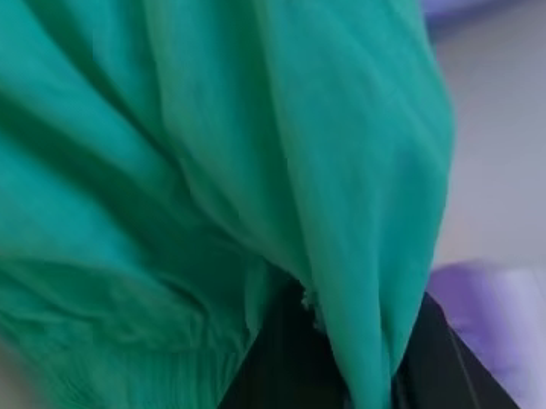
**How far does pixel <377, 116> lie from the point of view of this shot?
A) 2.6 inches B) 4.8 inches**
A

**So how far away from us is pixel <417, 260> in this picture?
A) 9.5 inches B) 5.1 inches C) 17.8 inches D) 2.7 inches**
D

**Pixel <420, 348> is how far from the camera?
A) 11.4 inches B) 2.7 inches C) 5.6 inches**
B

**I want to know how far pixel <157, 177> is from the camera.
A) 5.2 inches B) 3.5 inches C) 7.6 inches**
B

